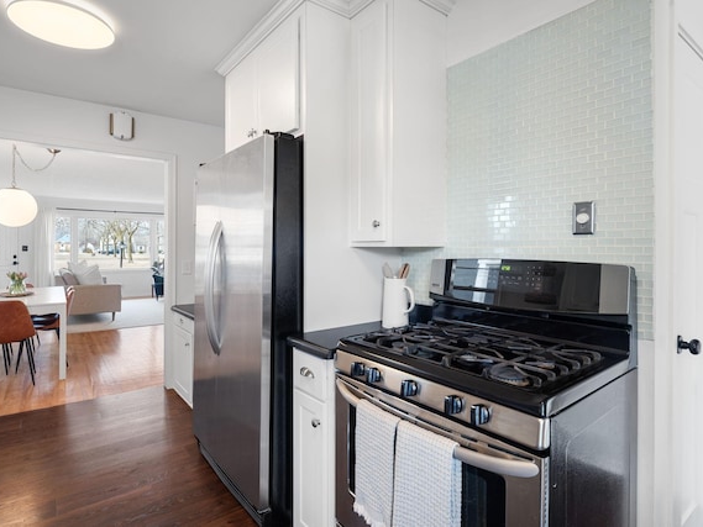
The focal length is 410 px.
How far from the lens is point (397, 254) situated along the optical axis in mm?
2219

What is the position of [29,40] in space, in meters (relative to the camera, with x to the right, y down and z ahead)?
(-1.82, -1.26, 2.24)

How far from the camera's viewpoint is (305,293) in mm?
1840

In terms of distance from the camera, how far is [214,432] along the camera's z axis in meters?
2.10

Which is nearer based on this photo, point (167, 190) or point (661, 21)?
point (661, 21)

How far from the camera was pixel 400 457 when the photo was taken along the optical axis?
1163 mm

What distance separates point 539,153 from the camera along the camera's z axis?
167 centimetres

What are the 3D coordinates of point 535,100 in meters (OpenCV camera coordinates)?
(0.75, -0.67, 1.68)

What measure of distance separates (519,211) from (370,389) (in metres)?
0.98

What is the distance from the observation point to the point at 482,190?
1880mm

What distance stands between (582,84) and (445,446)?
4.54 feet

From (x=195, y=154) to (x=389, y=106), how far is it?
8.14 feet

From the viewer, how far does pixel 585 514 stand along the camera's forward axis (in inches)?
43.5

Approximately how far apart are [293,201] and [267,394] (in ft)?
2.76

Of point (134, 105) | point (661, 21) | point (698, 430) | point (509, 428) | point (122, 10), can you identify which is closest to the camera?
point (509, 428)

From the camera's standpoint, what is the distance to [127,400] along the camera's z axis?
3.24 metres

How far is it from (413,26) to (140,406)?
10.4 feet

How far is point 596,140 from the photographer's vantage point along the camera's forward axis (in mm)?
1506

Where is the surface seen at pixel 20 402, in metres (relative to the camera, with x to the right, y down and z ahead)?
(-2.64, 1.11, 3.16)

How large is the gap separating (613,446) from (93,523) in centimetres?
210

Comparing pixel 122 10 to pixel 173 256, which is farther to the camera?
pixel 173 256

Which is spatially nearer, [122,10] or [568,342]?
[568,342]

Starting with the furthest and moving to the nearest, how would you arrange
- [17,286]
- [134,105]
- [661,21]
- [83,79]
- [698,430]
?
[17,286]
[134,105]
[83,79]
[698,430]
[661,21]
